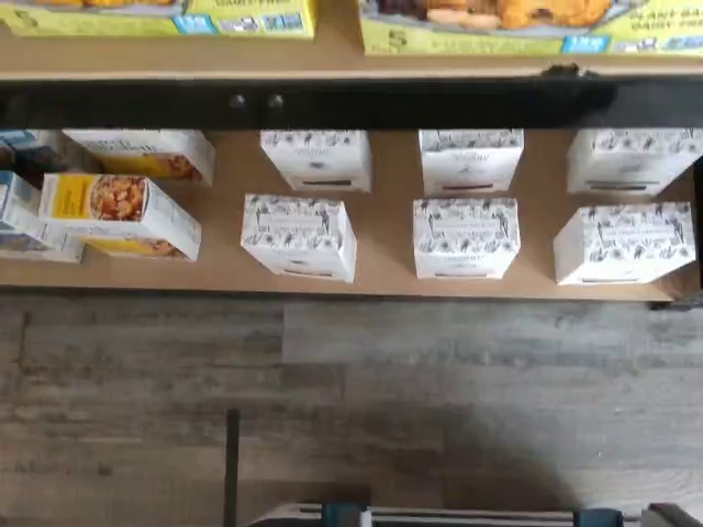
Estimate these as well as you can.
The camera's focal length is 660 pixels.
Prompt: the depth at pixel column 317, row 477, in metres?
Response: Somewhere near 0.992 m.

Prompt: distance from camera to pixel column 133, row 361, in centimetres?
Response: 105.6 cm, roughly.

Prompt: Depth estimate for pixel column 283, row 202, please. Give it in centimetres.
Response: That's 80.4 cm.

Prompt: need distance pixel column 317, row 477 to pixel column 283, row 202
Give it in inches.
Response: Looks like 17.1 in.

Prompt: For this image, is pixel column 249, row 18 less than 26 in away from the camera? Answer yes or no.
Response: Yes.

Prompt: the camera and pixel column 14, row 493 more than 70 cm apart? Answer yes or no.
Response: Yes.

